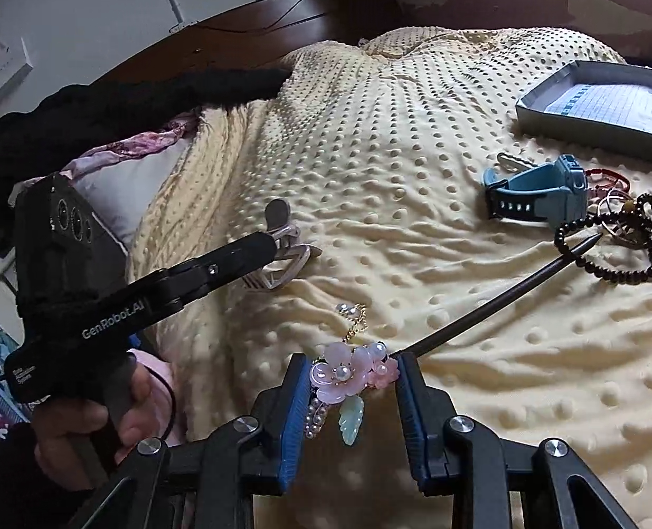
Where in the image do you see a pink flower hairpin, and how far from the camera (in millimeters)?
(347, 374), 114 millimeters

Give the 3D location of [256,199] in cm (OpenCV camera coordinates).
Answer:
(-7.6, -7.1, 34.5)

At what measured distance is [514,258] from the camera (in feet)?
0.51

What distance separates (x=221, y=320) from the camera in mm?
284

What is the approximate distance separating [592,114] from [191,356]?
0.51 m

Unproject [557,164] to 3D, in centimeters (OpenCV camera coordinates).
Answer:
(15.2, -6.9, 16.9)

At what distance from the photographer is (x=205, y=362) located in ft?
0.83

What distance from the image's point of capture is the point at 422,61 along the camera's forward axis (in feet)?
1.72

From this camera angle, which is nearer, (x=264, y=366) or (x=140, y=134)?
(x=264, y=366)

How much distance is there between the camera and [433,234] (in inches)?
7.95

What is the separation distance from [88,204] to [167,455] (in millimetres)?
699

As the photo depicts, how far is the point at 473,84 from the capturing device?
371 mm

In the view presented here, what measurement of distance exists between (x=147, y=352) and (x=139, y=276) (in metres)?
0.23

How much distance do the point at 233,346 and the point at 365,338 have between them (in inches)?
4.41

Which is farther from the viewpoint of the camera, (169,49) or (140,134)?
(169,49)

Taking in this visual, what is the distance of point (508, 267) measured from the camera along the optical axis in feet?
0.50

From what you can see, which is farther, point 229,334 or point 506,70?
point 506,70

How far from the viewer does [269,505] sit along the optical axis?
0.12 metres
